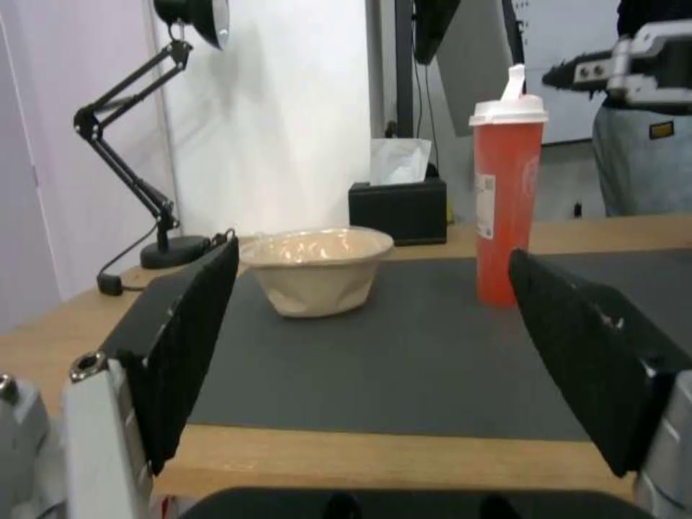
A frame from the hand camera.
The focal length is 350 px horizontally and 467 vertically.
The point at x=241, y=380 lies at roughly 14.6 inches from the camera.
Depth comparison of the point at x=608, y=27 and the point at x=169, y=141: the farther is the point at x=608, y=27.
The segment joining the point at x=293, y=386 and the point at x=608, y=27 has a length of 113.2 inches.
